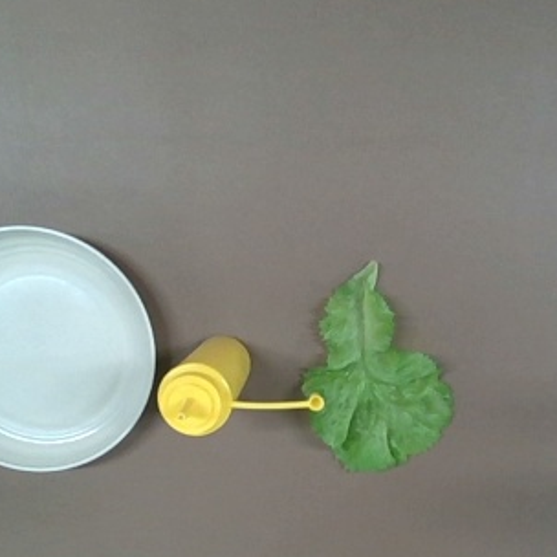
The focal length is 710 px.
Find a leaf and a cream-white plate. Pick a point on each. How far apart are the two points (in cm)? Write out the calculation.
Leaf: at (389, 396), depth ≈ 58.1 cm
Cream-white plate: at (30, 341), depth ≈ 57.9 cm
Difference across the image ≈ 29.7 cm
Depth difference = 58.1 - 57.9 = 0.2 cm
Distance = √(difference across the image² + depth difference²) = √(29.7² + 0.2²) = 29.7 cm
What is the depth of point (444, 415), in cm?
58.9
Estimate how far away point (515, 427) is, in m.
0.600
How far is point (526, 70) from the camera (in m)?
0.542
